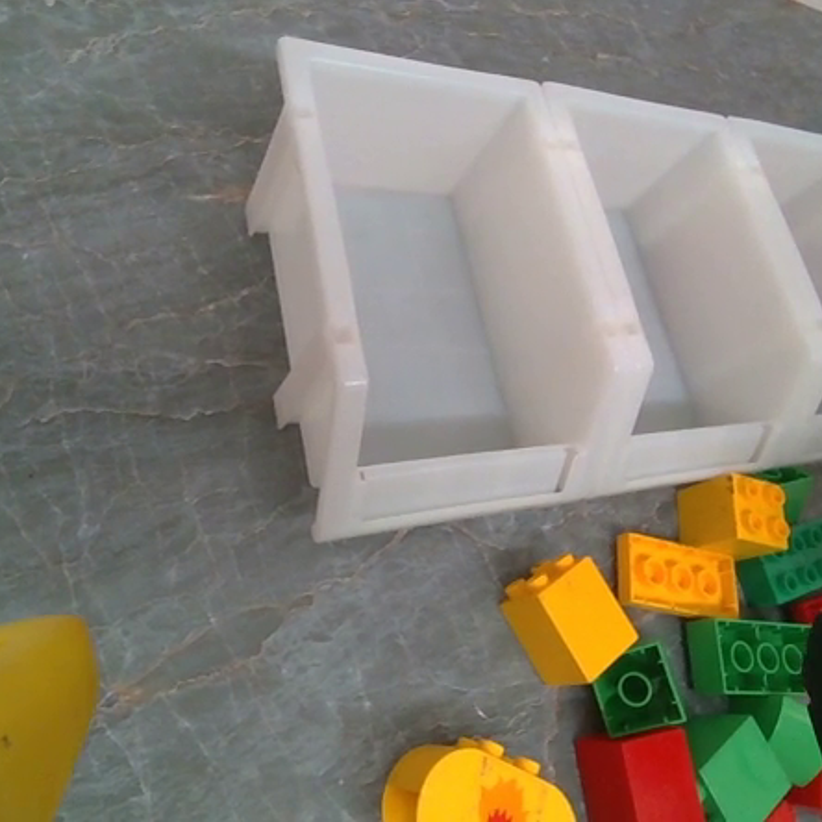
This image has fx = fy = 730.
If a robot that mixes up left and right were told to grab the one on the left in this view, which of the green lego at pixel <817, 561> or the small orange-yellow rectangular plastic brick at pixel <569, 622> would it grab?
=> the green lego
If a sideways scanning beam hits the green lego at pixel <817, 561> after the green brick at pixel <639, 700>, is it travelling toward the right or left?
=> right
